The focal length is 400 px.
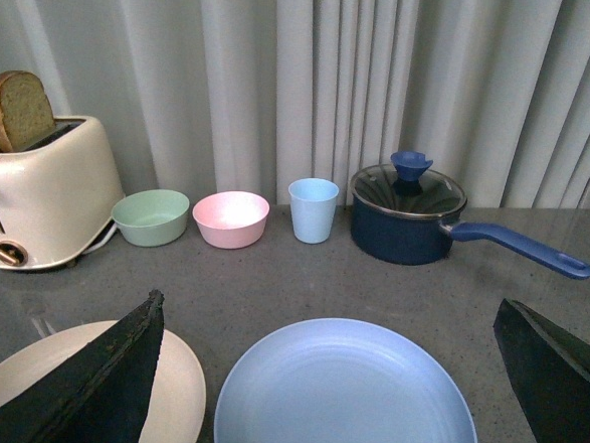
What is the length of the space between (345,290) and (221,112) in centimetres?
33.4

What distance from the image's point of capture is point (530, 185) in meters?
0.715

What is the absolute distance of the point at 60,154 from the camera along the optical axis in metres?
0.523

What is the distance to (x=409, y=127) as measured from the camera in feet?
2.233

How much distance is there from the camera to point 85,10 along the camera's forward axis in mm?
586

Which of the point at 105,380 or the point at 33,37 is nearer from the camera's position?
the point at 105,380

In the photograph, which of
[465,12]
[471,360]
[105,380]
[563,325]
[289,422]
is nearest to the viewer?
[105,380]

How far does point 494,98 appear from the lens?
2.122 feet

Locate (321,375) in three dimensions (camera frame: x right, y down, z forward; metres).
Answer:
(0.026, 0.155, 0.403)

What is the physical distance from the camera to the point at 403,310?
1.635 feet

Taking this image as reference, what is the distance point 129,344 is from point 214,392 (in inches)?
13.88

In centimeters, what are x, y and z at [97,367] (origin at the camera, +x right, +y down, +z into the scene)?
(-3.6, 2.6, 7.2)

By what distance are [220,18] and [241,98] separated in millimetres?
116

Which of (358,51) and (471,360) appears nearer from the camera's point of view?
(471,360)

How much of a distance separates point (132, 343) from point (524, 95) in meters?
0.701

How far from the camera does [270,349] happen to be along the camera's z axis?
0.410m

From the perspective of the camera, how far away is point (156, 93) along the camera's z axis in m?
0.618

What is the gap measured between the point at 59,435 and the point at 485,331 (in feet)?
1.617

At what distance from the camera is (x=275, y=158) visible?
71.5cm

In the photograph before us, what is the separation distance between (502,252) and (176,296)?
478 millimetres

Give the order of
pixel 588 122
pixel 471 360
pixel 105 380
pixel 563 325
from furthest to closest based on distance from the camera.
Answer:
pixel 588 122
pixel 563 325
pixel 471 360
pixel 105 380

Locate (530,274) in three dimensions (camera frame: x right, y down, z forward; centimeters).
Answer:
(33.2, 7.4, 56.2)

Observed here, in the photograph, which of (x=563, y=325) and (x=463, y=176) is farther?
(x=463, y=176)
